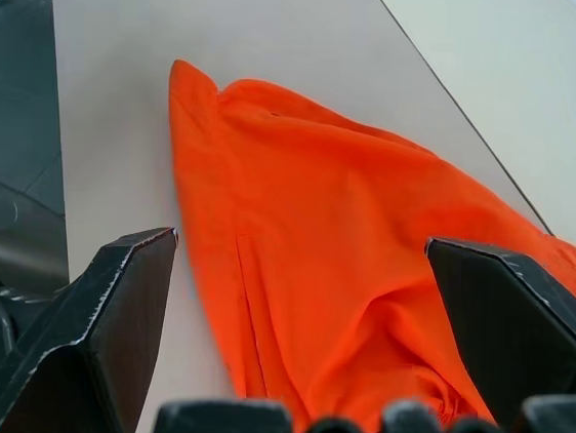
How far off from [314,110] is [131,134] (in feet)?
0.488

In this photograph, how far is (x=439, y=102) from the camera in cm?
39.7

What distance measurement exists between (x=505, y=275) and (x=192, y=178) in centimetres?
24.2

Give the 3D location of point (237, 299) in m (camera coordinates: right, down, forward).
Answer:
(-0.031, 0.051, 0.247)

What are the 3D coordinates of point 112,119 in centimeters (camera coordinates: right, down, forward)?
(-14.2, -7.8, 31.9)

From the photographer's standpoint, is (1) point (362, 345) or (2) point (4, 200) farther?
(2) point (4, 200)

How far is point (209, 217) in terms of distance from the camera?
27.5 cm

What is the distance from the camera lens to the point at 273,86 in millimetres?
335

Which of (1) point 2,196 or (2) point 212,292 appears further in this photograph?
(1) point 2,196

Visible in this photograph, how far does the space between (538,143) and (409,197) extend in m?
0.187

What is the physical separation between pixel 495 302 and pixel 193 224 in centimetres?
22.0

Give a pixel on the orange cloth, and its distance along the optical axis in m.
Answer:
[363,259], 0.270 m

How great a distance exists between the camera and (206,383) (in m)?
0.234

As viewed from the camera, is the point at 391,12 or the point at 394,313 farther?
the point at 391,12

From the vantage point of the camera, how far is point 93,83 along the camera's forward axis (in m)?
0.335

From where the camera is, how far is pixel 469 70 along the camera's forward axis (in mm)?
432

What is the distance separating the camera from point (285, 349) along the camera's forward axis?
0.754 ft

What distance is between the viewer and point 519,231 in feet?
0.894
